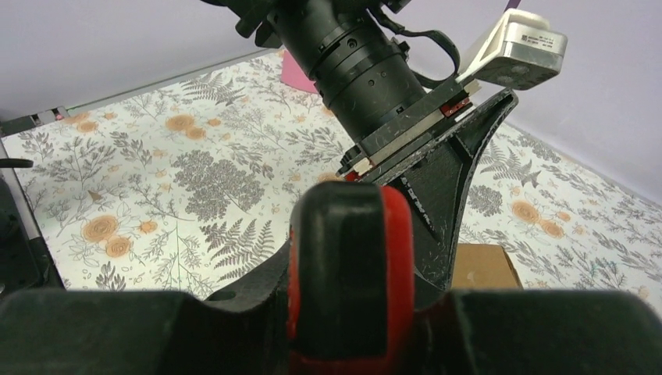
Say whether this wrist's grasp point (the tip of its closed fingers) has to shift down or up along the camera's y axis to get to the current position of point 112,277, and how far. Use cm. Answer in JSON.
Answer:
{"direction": "down", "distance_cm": 7.9}

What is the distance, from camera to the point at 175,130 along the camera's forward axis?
55.1 cm

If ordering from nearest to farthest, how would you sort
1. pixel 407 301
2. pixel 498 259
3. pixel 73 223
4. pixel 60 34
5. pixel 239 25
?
1. pixel 407 301
2. pixel 239 25
3. pixel 498 259
4. pixel 73 223
5. pixel 60 34

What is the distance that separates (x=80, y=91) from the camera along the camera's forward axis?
2.081 ft

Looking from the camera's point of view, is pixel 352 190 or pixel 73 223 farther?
pixel 73 223

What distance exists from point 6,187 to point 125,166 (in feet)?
0.458

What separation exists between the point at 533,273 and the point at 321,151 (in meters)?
0.341

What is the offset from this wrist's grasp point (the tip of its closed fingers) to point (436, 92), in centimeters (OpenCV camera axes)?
(5.9, -7.4, 4.1)

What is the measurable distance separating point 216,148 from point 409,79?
1.306ft

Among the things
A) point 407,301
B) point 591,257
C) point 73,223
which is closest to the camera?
point 407,301

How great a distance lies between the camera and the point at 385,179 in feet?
0.574

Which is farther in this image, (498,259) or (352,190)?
(498,259)

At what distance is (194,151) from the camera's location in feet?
1.709

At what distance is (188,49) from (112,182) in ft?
1.281

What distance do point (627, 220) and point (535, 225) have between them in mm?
153

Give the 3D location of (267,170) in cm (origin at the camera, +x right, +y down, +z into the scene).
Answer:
(-10.0, -3.1, 50.6)

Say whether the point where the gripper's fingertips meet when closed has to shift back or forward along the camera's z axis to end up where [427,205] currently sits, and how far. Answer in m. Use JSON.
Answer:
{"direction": "forward", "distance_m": 0.040}

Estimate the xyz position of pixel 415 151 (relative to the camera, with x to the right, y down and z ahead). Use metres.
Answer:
(0.043, -0.021, 0.178)

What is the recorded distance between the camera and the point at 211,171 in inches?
19.49

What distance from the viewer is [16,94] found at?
575mm

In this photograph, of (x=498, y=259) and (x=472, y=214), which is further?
(x=472, y=214)

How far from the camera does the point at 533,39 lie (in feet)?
0.654

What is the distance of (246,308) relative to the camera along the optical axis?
6.4 cm

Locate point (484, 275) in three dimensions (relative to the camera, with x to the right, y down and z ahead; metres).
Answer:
(0.094, 0.052, 0.210)

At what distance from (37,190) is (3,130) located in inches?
7.32

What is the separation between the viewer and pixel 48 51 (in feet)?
1.862

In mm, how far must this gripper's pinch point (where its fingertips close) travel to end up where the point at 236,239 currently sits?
301
